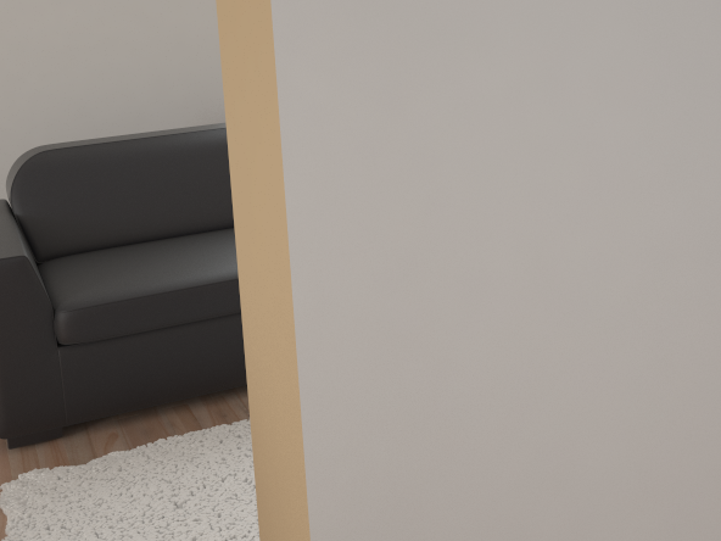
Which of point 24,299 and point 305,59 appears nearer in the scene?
point 305,59

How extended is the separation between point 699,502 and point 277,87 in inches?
35.5

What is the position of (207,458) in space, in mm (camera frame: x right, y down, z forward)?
(-465, 567, 3474)

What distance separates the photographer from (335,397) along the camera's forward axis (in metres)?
1.35

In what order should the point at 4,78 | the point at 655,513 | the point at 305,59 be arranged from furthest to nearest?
the point at 4,78 → the point at 655,513 → the point at 305,59

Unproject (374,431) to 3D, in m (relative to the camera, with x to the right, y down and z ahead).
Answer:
(0.02, 0.20, 1.38)

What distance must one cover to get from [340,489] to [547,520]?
0.32m

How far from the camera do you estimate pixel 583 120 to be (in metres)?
1.38

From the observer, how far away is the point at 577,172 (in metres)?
1.39

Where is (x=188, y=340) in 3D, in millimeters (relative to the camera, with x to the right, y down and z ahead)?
(-586, 231, 3800)

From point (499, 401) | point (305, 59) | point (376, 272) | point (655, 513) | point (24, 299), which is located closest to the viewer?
point (305, 59)

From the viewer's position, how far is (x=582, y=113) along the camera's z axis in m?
1.37

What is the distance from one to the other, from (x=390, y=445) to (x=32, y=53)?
4.00 meters

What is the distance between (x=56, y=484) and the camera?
11.2 feet

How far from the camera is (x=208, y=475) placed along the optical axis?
3.37m

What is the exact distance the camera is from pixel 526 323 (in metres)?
1.42

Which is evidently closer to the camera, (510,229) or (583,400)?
(510,229)

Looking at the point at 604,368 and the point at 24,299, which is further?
the point at 24,299

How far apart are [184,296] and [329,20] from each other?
2.60 metres

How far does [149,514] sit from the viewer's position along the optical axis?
319 centimetres

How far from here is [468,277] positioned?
1.37 metres

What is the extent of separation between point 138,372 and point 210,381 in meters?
0.25

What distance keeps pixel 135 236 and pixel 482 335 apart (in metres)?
2.98
